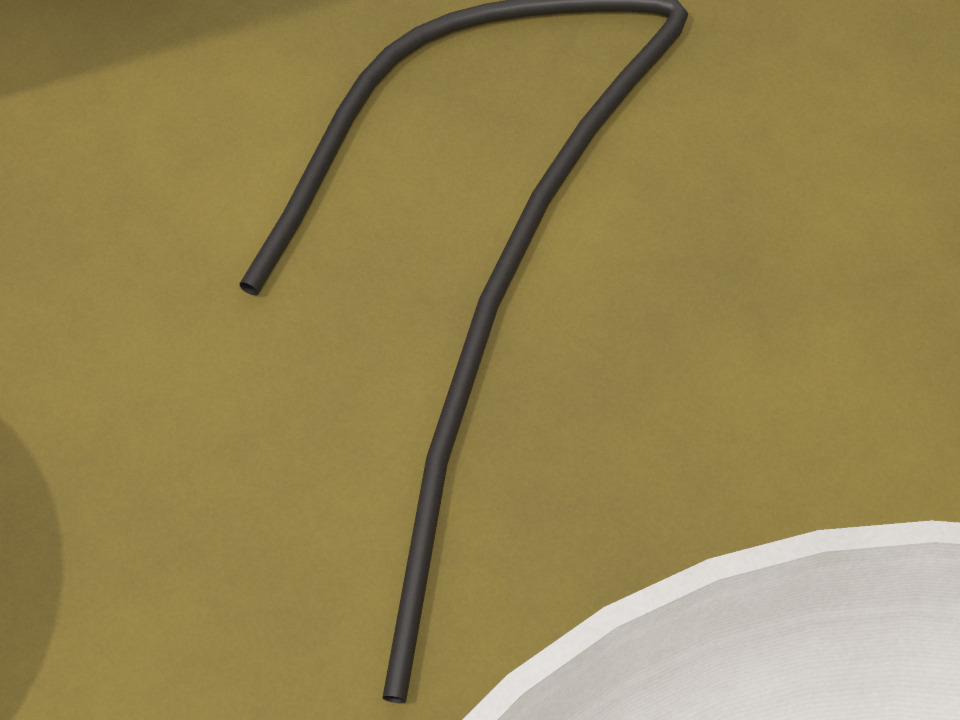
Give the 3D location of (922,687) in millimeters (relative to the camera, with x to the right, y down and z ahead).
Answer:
(63, 46, 209)

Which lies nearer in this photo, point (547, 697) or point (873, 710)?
point (547, 697)

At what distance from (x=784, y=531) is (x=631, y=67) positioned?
0.099 metres

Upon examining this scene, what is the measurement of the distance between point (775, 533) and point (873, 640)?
0.148ft

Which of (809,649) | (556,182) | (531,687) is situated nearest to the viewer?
(531,687)

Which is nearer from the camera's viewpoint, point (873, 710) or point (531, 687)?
point (531, 687)

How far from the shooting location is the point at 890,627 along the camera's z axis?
0.668 feet

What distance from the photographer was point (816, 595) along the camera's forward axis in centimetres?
19.9

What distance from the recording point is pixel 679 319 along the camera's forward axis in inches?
10.56

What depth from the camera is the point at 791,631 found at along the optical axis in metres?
0.202

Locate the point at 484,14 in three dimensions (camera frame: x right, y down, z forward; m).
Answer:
(0.001, -0.070, 0.298)

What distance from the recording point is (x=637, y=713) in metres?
0.200

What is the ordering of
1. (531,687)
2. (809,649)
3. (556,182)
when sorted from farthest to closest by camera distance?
(556,182) → (809,649) → (531,687)

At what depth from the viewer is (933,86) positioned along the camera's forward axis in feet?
0.968

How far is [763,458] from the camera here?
255 mm

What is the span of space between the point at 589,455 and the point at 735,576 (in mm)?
68

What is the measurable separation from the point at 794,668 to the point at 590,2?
150 mm

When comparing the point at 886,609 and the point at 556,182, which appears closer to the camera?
the point at 886,609

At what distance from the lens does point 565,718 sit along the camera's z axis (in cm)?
19.2

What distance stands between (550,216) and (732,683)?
0.346ft

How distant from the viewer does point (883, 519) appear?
0.250m

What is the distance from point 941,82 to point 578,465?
0.114 meters

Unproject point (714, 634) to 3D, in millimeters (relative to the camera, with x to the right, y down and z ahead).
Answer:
(32, 37, 198)
